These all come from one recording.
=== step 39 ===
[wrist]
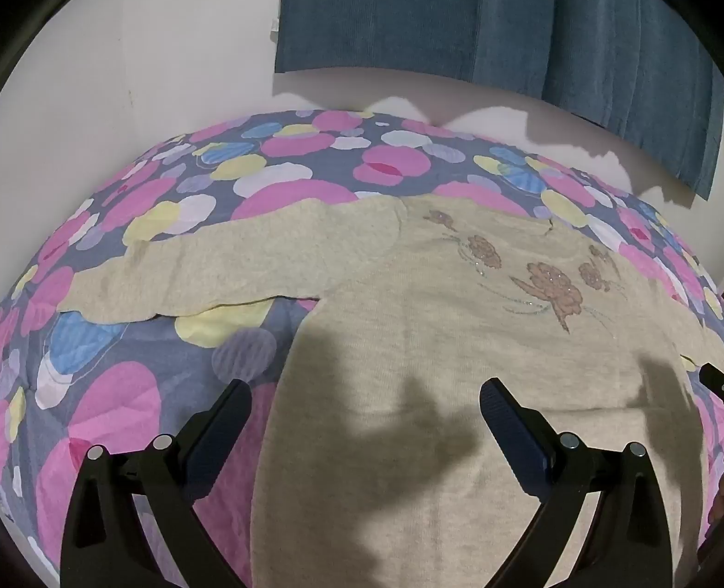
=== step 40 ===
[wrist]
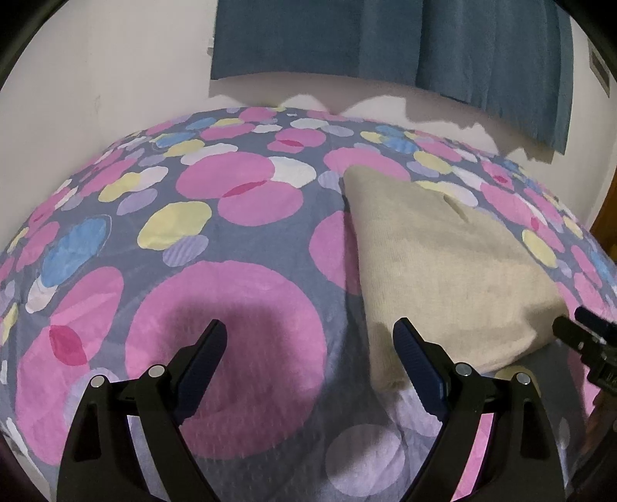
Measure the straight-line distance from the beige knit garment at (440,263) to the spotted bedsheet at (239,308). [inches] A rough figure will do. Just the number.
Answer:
6
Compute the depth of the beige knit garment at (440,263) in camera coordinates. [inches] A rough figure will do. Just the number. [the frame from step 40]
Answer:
7
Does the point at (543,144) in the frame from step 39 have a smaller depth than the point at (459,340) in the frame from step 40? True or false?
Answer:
false
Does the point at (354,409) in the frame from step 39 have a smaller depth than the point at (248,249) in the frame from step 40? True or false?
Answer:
true
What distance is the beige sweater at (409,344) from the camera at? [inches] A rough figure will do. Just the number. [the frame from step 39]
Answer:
8
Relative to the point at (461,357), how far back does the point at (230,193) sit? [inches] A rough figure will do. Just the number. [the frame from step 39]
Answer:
7
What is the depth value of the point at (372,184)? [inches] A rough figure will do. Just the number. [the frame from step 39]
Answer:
15
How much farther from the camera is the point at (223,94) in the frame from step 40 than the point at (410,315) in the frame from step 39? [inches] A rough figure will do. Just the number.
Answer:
17
